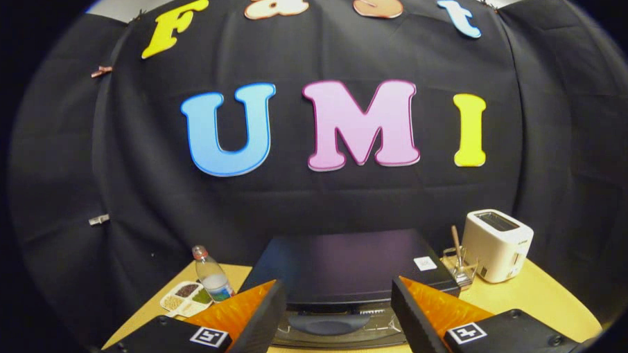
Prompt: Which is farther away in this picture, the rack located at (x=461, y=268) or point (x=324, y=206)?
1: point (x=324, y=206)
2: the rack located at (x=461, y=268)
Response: 1

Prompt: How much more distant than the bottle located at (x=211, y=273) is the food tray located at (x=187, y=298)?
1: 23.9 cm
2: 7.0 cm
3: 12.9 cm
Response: 2

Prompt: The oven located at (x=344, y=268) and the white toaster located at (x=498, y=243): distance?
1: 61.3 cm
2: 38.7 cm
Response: 2

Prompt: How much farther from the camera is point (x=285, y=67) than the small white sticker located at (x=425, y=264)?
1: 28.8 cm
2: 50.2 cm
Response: 1

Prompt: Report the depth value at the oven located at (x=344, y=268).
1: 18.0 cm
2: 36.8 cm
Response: 2

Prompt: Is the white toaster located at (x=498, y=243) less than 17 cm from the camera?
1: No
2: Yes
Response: 1

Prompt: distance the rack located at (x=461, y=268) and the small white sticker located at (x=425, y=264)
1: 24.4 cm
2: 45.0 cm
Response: 1

